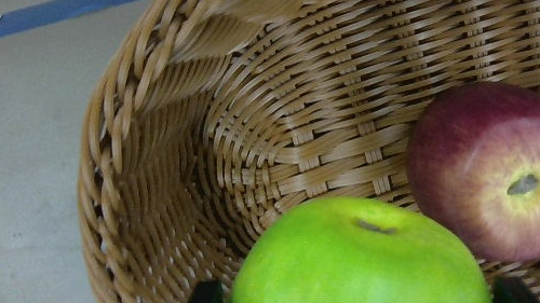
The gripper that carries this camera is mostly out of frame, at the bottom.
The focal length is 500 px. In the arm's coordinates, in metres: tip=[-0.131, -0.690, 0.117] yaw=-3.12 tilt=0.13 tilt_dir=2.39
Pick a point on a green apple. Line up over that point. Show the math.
Green apple: pixel (360, 298)
Where the gripper would land: (355, 294)
Error right in the picture ≈ -0.003 m
Error up in the picture ≈ 0.014 m
Picture right, in the arm's axes = (cos(yaw), sin(yaw)) = (cos(-3.12), sin(-3.12)) = (-1.000, -0.022)
Picture up, in the arm's axes = (-sin(yaw), cos(yaw)) = (0.022, -1.000)
Move = error right × picture right + error up × picture up = -0.003 × (-1.000, -0.022) + 0.014 × (0.022, -1.000) = (0.003, -0.014) m
Goal = tip + move = (-0.131, -0.690) + (0.003, -0.014) = (-0.128, -0.704) m
Distance to move = √(0.003² + (-0.014)²) = 0.014 m
Lined up before moving (within 0.02 m)? 0.014 < 0.02, so yes
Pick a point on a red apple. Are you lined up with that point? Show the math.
Red apple: pixel (505, 168)
Where the gripper would land: (355, 294)
Error right in the picture ≈ 0.063 m
Error up in the picture ≈ 0.029 m
Picture right, in the arm's axes = (cos(yaw), sin(yaw)) = (cos(-3.12), sin(-3.12)) = (-1.000, -0.022)
Picture up, in the arm's axes = (-sin(yaw), cos(yaw)) = (0.022, -1.000)
Move = error right × picture right + error up × picture up = 0.063 × (-1.000, -0.022) + 0.029 × (0.022, -1.000) = (-0.062, -0.030) m
Goal = tip + move = (-0.131, -0.690) + (-0.062, -0.030) = (-0.193, -0.720) m
Distance to move = √((-0.062)² + (-0.030)²) = 0.069 m
Lined up (within 0.02 m)? 0.069 ≥ 0.02, so no
